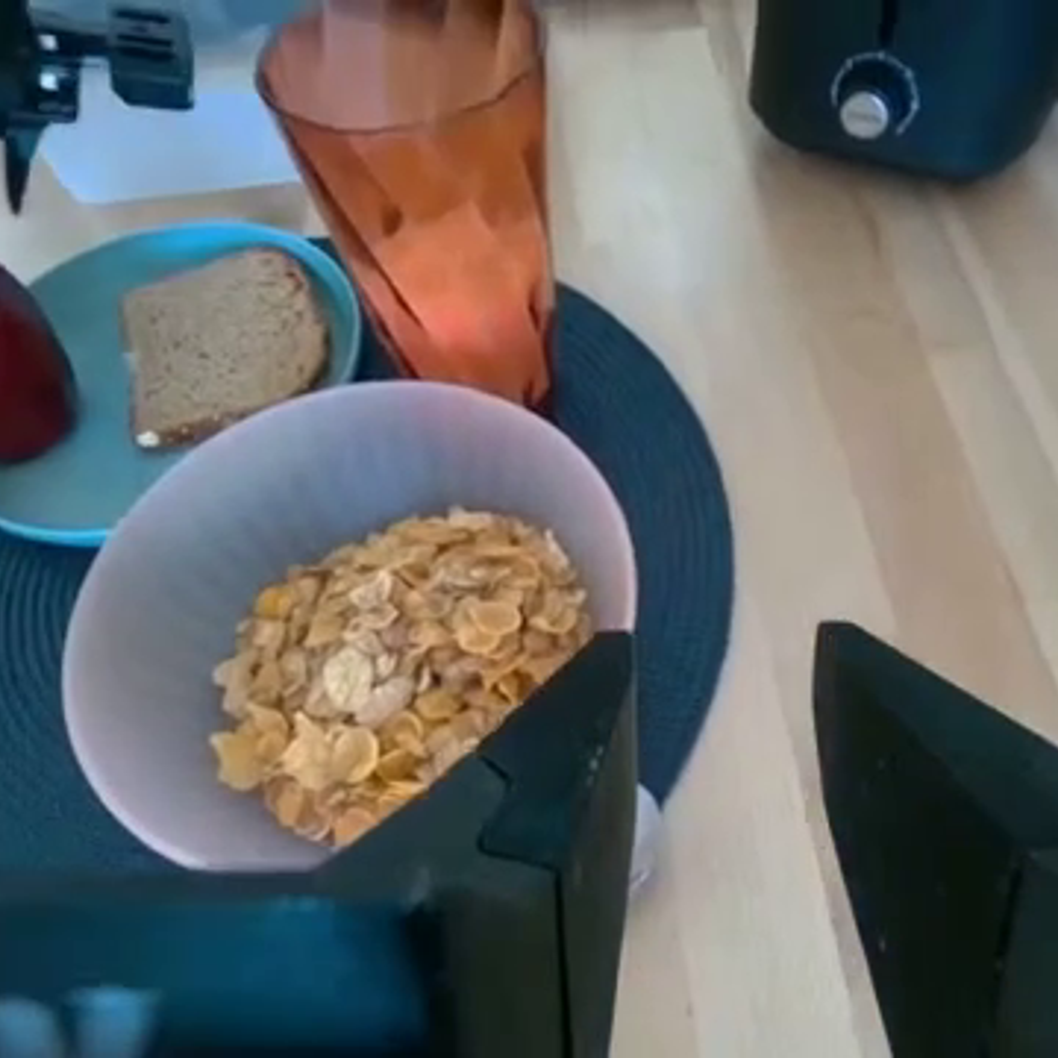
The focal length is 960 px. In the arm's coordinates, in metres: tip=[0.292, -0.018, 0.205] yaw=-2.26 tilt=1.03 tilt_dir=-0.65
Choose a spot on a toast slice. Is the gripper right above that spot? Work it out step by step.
Toast slice: at (221, 339)
Going straight down, the gripper lands at: (704, 1041)
Error right in the picture ≈ -0.205 m
Error up in the picture ≈ 0.288 m
Picture right, in the arm's axes = (cos(yaw), sin(yaw)) = (cos(-2.26), sin(-2.26)) = (-0.636, -0.772)
Picture up, in the arm's axes = (-sin(yaw), cos(yaw)) = (0.772, -0.636)
Move = error right * picture right + error up * picture up = -0.205 * (-0.636, -0.772) + 0.288 * (0.772, -0.636) = (0.353, -0.025) m
Goal = tip + move = (0.292, -0.018) + (0.353, -0.025) = (0.645, -0.043) m
Distance to move = sqrt(0.353^2 + (-0.025)^2) = 0.354 m
Lined up (within 0.02 m)? 0.354 >= 0.02, so no
